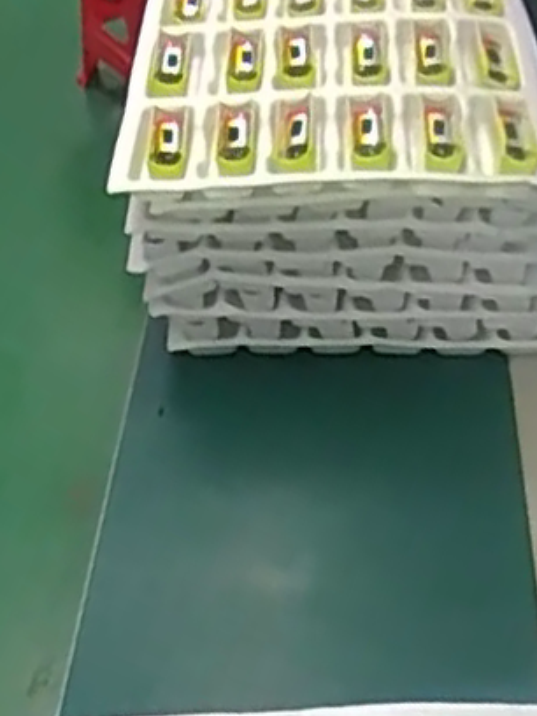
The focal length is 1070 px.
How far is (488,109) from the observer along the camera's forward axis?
32.52 inches

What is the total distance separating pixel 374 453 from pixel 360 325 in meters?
0.100

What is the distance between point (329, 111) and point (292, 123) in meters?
0.033

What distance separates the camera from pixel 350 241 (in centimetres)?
81.2

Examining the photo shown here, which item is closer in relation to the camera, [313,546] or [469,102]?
[313,546]

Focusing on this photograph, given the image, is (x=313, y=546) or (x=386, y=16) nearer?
(x=313, y=546)

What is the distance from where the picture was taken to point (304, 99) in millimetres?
839

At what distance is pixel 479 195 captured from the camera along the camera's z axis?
2.556 ft

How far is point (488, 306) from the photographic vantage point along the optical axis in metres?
0.832

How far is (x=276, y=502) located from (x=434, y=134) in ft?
0.979

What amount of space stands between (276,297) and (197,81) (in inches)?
7.46

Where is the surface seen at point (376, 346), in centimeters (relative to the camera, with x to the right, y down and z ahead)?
(8.5, -0.7, 85.4)

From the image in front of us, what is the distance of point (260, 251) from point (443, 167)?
148 millimetres

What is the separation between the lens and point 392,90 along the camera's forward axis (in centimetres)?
84.1

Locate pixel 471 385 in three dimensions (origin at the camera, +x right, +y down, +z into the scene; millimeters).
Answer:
(162, 23, 860)

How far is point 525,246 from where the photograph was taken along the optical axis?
0.804 meters

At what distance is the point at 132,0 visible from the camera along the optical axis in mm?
2493

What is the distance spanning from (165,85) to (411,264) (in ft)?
0.812

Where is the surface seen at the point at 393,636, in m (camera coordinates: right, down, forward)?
(0.084, 0.186, 0.702)

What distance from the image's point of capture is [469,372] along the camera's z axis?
860mm

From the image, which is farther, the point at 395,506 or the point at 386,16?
the point at 386,16
